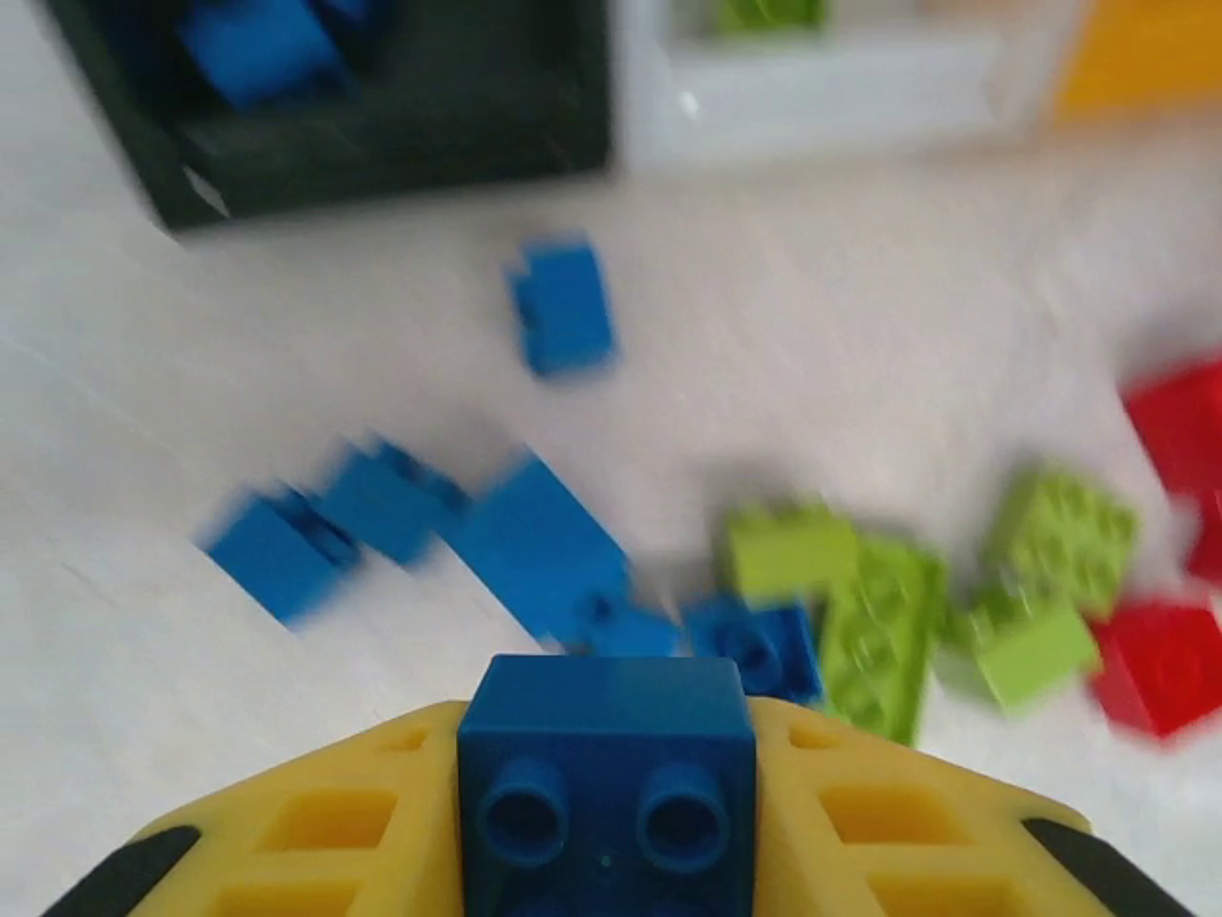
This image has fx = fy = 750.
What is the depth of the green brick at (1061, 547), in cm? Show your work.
Real size: about 3.2 cm
Edge pixels: (1042, 586), (1094, 486)
Size in pixels = sqrt((1094 - 1042)^2 + (586 - 486)^2) = 113 px
Distance = focal length * real size / size in pixels = 750 * 3.2 / 113 = 21.2 cm
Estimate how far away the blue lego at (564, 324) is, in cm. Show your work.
Real size: about 3.4 cm
Edge pixels: (547, 243), (574, 370)
Size in pixels = sqrt((574 - 547)^2 + (370 - 243)^2) = 130 px
Distance = focal length * real size / size in pixels = 750 * 3.4 / 130 = 19.6 cm
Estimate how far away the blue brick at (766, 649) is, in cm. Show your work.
Real size: about 3.3 cm
Edge pixels: (691, 644), (813, 653)
Size in pixels = sqrt((813 - 691)^2 + (653 - 644)^2) = 122 px
Distance = focal length * real size / size in pixels = 750 * 3.3 / 122 = 20.3 cm
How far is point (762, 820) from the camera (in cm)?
6.8
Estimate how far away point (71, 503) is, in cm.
21.4
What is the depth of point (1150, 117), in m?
0.245
